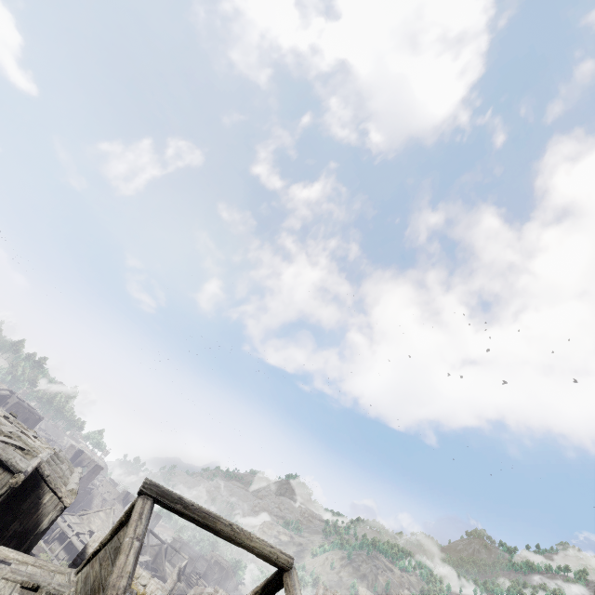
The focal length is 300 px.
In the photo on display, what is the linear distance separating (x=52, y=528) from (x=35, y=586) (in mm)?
52636

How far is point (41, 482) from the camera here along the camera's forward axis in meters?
13.3

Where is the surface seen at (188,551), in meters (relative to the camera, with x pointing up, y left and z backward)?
(-55.39, 23.80, -64.81)

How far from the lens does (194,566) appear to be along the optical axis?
66.0m

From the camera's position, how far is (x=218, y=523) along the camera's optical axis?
8562 millimetres

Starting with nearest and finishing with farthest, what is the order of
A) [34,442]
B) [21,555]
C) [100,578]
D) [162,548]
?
1. [100,578]
2. [21,555]
3. [34,442]
4. [162,548]

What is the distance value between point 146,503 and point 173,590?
36281 mm

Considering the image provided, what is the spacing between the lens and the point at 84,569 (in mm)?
9062

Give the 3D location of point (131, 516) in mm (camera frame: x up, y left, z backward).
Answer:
(-5468, 4144, -7430)

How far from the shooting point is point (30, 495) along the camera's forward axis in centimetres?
1297

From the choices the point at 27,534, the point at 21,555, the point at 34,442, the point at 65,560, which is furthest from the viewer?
the point at 65,560

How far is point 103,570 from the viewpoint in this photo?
7055 millimetres

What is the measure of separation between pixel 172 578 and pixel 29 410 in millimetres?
36256

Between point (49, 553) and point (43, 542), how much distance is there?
2350 millimetres

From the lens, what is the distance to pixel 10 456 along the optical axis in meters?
11.5

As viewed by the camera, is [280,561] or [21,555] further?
[21,555]

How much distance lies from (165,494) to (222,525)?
191 centimetres

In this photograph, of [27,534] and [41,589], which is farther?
[27,534]

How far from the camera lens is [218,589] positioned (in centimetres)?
3256

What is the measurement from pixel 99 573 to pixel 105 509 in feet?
148

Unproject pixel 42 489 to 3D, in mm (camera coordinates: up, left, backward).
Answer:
(-8555, 11373, -13258)

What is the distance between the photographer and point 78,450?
59.8 metres

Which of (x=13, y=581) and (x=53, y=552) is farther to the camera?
(x=53, y=552)
